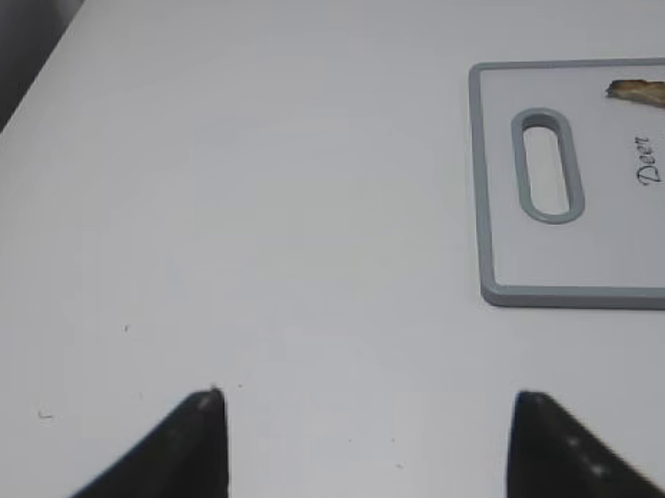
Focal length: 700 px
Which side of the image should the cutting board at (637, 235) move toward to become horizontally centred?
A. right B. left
B. left
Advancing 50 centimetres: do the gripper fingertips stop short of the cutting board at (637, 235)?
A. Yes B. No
B. No
